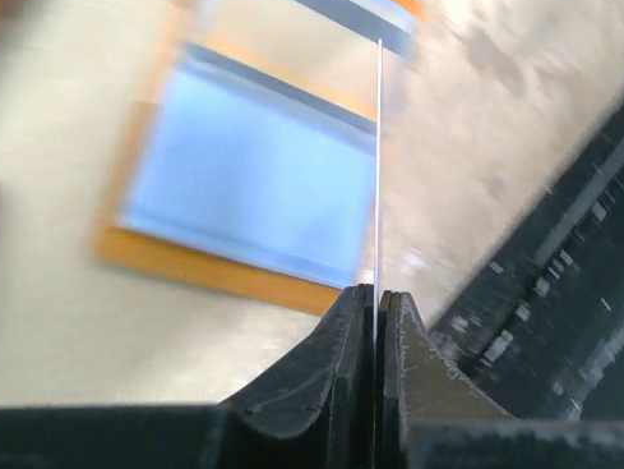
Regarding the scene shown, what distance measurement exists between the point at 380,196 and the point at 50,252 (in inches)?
5.18

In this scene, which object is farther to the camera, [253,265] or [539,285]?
[539,285]

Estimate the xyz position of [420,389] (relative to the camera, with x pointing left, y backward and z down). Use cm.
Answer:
(-1.6, -7.9, 2.2)

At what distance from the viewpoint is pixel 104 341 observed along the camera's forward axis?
205 mm

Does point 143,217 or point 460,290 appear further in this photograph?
point 460,290

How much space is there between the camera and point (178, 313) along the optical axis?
21.5cm

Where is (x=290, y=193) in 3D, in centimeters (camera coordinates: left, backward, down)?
(0.8, -22.7, -1.7)

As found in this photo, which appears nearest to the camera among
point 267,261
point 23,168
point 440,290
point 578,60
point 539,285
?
point 23,168

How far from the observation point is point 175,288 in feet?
0.70

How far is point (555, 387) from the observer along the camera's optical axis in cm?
28.6

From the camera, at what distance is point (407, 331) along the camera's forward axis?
105 mm

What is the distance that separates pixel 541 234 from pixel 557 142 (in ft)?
0.19

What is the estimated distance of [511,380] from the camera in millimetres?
274

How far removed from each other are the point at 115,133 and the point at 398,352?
0.15 m

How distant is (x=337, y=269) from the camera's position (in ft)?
0.77

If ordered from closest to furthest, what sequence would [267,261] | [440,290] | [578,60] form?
[267,261] → [440,290] → [578,60]

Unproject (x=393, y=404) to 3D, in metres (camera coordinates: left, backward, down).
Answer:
(-0.011, -0.073, 0.023)

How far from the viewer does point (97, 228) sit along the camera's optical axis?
20.5 centimetres

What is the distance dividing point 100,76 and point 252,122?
2.16 inches

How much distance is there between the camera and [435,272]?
265mm

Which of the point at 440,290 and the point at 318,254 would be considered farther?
the point at 440,290

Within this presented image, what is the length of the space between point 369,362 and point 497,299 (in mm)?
205

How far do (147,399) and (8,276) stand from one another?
0.06 metres
